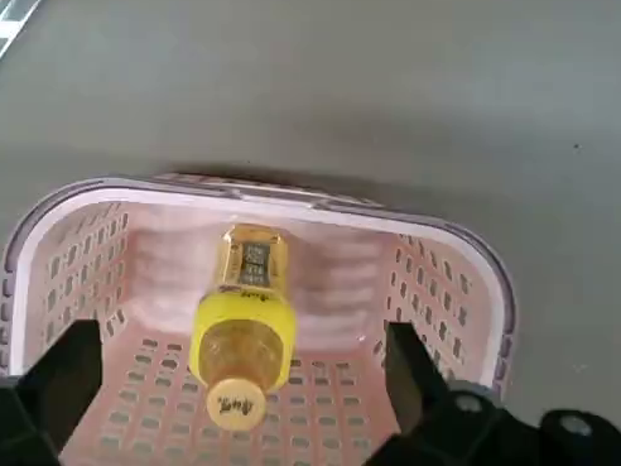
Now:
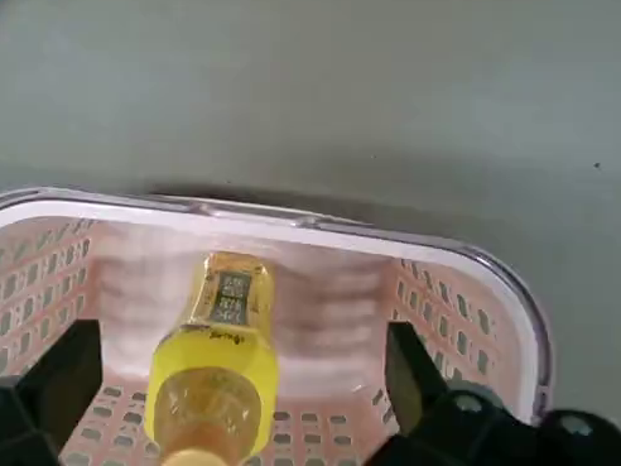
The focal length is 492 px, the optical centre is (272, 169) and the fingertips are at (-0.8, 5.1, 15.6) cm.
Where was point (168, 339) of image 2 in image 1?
[206, 297]
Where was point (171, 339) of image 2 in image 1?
[208, 297]
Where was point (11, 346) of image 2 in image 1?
[73, 305]
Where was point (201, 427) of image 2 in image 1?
[238, 363]
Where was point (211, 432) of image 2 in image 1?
[246, 367]
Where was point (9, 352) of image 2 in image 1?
[71, 310]
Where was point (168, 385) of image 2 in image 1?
[210, 333]
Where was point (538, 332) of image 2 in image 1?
[506, 293]
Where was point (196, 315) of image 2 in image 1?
[227, 278]
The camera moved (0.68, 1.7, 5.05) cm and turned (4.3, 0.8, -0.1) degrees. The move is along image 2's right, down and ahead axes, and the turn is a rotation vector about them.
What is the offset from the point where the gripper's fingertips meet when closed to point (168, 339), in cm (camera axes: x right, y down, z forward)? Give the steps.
Same point in image 1: (206, 297)
Lens distortion: small
Corrected for the turn = (206, 297) rotated by (-4.3, -0.8, 0.1) degrees = (197, 337)
Parallax in x = 197 - 168 = 29 px
Pixels from centre = 197 - 272 = -75 px
Depth = (focal length · move right - pixels from centre · move ahead) / parallax = (492 · 0.68 - (-75) · 5.05) / 29 = (334.56 - (-378.75)) / 29 = 713.31 / 29 = 24.6 cm
Right of the camera = (x - centre x) · depth / focal length = (168 - 272) · 24.6 / 492 = -5.2 cm
Down from the camera = (y - centre y) · depth / focal length = (339 - 169) · 24.6 / 492 = 8.5 cm
Offset = (right, down, depth) - fingertips = (-5.2, 8.5, 24.6) - (-0.8, 5.1, 15.6) = (-4.4, 3.4, 9.0) cm
Between the fingers? no
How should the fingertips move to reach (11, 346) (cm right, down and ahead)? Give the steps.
Same point in image 1: (73, 305)
Lens distortion: small
Corrected for the turn = (73, 305) rotated by (-4.3, -0.8, 0.1) degrees = (60, 346)
Parallax in x = 60 - 11 = 49 px
Pixels from centre = 60 - 272 = -212 px
Depth = (focal length · move right - pixels from centre · move ahead) / parallax = (492 · 0.68 - (-212) · 5.05) / 49 = (334.56 - (-1070.6)) / 49 = 1405.16 / 49 = 28.7 cm
Right of the camera ≈ -15.4 cm
Down from the camera ≈ 10.4 cm
Offset = (right, down, depth) - fingertips = (-15.4, 10.4, 28.7) - (-0.8, 5.1, 15.6) = (-14.6, 5.3, 13.1) cm
Between the fingers? no
